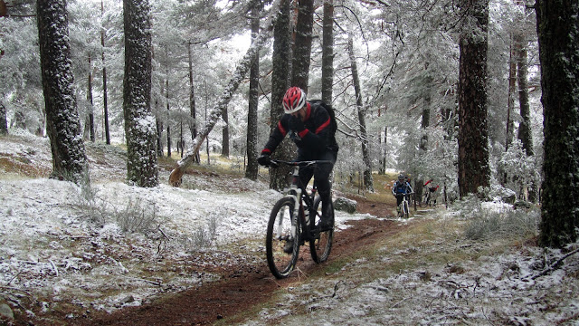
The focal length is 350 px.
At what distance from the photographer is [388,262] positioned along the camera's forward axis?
4.57m

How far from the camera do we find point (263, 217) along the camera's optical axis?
8.64 m

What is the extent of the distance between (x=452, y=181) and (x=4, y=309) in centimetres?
1659

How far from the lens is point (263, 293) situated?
13.3ft

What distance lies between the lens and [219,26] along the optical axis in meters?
13.9

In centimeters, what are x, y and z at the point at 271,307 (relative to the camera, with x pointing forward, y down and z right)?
(334, 138, -17)

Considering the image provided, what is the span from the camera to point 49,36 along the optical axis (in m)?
7.07

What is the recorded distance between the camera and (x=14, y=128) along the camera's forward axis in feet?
76.0

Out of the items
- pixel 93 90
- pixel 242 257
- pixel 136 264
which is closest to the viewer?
pixel 136 264

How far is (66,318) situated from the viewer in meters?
3.20

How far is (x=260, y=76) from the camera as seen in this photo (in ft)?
72.3

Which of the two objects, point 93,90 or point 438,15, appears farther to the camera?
point 93,90

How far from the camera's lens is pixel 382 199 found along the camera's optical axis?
23.9 metres

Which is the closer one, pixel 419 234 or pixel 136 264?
pixel 136 264

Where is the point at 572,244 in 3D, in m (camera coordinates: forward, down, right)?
(3.02, 0.71, 2.44)

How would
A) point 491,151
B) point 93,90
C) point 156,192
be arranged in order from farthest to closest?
point 93,90
point 491,151
point 156,192

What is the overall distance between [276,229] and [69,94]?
18.4ft

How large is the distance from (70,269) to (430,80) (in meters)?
19.6

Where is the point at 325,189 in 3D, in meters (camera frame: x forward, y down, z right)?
(5.26, 0.40, 0.54)

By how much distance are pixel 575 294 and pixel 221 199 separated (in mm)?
7856

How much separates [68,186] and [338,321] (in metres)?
5.99

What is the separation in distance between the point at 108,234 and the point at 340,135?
1486 cm

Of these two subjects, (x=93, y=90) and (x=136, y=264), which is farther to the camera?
(x=93, y=90)
